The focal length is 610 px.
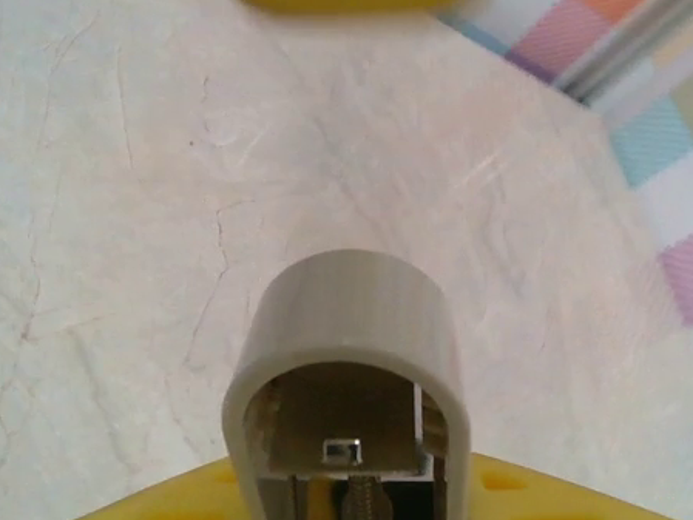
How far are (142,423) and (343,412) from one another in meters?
0.217

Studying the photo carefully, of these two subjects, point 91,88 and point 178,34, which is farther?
point 178,34

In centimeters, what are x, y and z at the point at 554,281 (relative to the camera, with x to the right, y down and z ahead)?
(16.8, 1.7, 48.7)

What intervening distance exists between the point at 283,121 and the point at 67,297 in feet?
0.636

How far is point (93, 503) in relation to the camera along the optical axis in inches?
9.00

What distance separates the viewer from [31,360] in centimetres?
24.3

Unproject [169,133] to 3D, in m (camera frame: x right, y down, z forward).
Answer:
(-0.100, -0.071, 0.342)

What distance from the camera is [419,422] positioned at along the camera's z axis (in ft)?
0.199

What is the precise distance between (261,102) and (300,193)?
7.2 cm

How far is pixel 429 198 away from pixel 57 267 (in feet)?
0.878

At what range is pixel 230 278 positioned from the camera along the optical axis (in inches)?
12.41

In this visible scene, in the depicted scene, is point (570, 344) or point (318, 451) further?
point (570, 344)

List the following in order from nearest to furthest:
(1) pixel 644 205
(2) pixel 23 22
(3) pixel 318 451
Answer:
(3) pixel 318 451, (2) pixel 23 22, (1) pixel 644 205

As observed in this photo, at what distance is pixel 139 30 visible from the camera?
14.64 inches

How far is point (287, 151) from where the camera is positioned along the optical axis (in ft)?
1.279

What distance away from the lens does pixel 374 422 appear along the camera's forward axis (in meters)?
0.061

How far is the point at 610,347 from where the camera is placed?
1.582 ft

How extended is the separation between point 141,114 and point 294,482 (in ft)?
1.028

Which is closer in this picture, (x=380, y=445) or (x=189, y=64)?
(x=380, y=445)

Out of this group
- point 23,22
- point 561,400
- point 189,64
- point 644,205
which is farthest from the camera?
point 644,205

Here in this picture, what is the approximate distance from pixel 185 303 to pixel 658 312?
17.96 inches

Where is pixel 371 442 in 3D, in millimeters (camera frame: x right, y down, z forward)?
(2, 18, 60)

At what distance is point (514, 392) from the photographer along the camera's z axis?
1.284 feet
